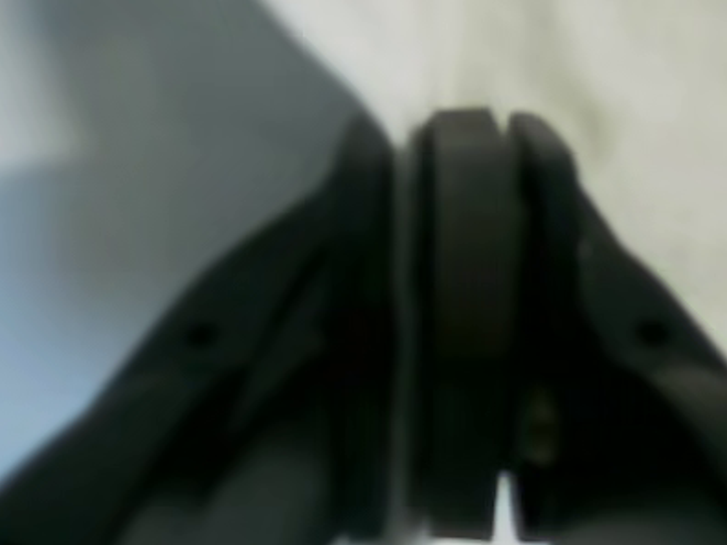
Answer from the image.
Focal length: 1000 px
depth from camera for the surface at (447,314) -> 94 millimeters
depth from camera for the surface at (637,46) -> 125 millimeters
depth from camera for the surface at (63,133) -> 121 millimeters
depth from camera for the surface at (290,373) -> 86 millimeters
